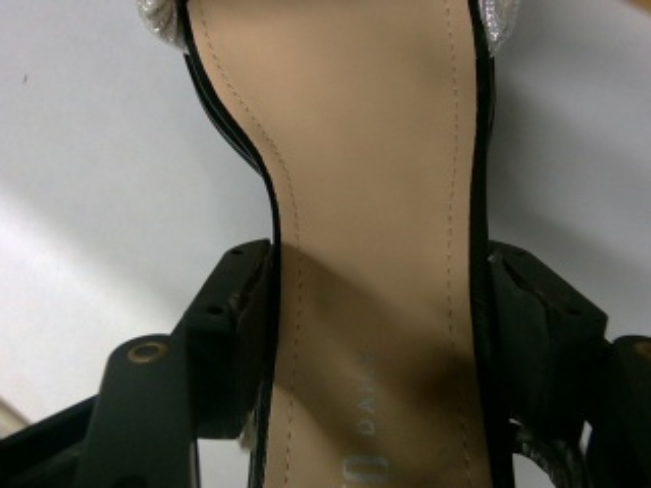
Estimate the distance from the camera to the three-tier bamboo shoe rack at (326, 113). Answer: This image doesn't seem to have a three-tier bamboo shoe rack in it.
